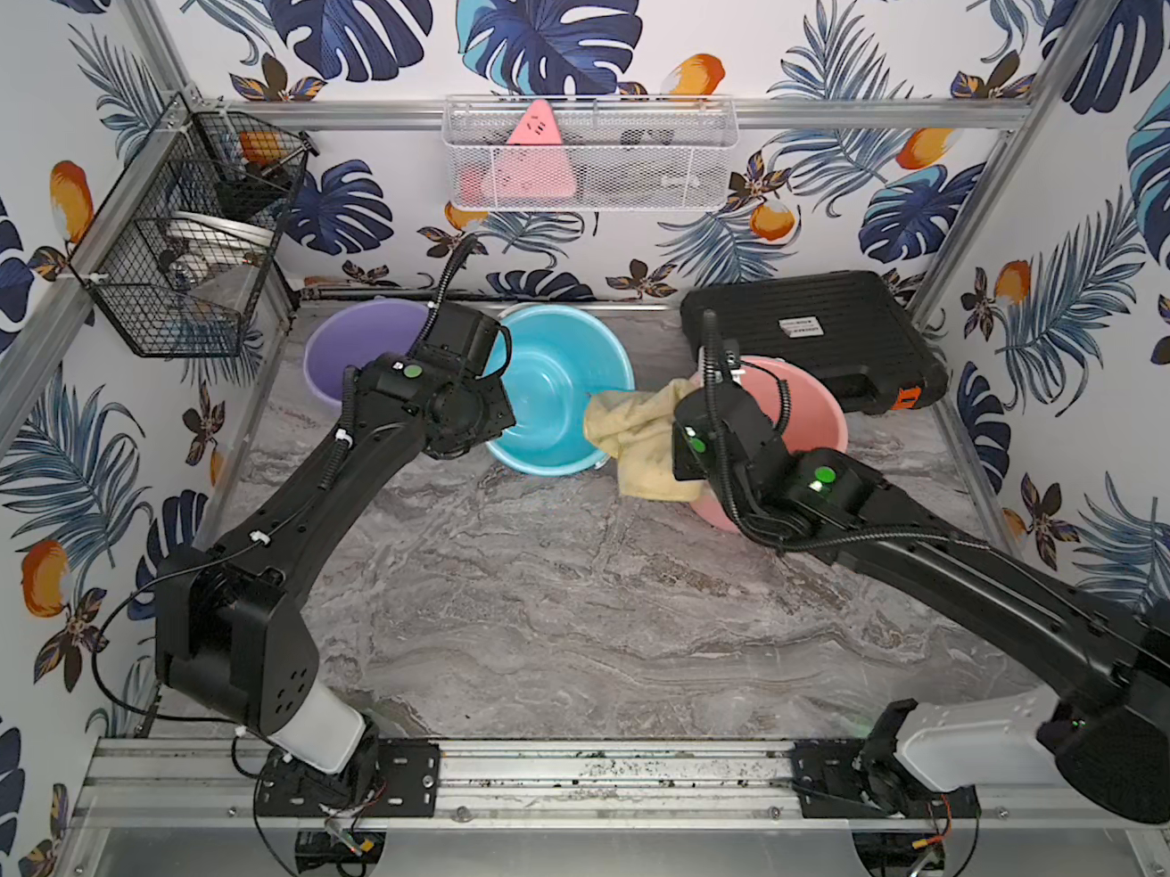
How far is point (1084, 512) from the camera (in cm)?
86.1
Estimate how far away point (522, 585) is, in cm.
91.2
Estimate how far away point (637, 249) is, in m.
1.181
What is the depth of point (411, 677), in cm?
83.7
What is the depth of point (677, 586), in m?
0.910
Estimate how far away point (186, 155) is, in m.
0.905
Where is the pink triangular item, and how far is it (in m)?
(537, 171), 0.890 m
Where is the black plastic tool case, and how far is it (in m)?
(852, 324), 1.119 m
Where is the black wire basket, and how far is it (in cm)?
(173, 262), 85.0 cm
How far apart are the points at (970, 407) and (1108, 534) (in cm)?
32.7
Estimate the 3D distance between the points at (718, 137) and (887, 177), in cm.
30.8
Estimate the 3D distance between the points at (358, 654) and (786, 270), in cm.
93.9
